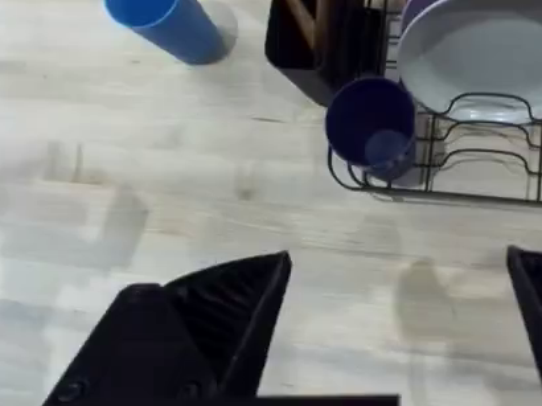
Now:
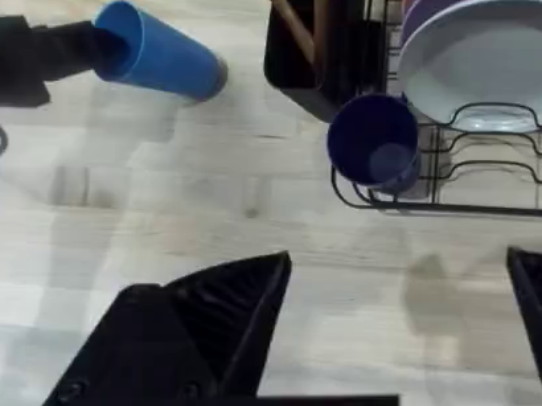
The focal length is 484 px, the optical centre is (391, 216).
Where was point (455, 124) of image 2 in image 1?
[450, 114]
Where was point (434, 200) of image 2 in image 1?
[427, 187]
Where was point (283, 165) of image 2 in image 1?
[279, 149]
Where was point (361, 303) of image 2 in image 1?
[352, 287]
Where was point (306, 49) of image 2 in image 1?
[306, 31]
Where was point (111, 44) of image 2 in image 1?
moved
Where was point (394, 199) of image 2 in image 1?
[388, 184]
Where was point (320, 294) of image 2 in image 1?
[312, 277]
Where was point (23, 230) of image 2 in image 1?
[12, 205]
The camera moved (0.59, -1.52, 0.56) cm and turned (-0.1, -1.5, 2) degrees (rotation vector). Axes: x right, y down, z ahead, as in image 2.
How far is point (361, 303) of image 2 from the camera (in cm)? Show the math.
Same point in image 1: (352, 287)
Lens distortion: small
Without the rotation = (352, 287) rotated by (0.1, 1.5, -2) degrees = (367, 287)
Shift in y = 287 - 303 = -16 px
Pixels from centre = 287 - 216 = 71 px
Depth = (focal length × move down - pixels from centre × move ahead) / shift = (484 × (-1.52) - 71 × 0.56) / (-16) = (-735.68 - 39.76) / (-16) = -775.44 / (-16) = 48.5 cm
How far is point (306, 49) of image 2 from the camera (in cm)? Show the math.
Same point in image 1: (306, 31)
Lens distortion: small
Without the rotation = (306, 31) rotated by (0.1, 1.5, -2) degrees = (313, 34)
Shift in y = 34 - 49 = -15 px
Pixels from centre = 34 - 216 = -182 px
Depth = (focal length × move down - pixels from centre × move ahead) / shift = (484 × (-1.52) - (-182) × 0.56) / (-15) = (-735.68 - (-101.92)) / (-15) = -633.76 / (-15) = 42.3 cm
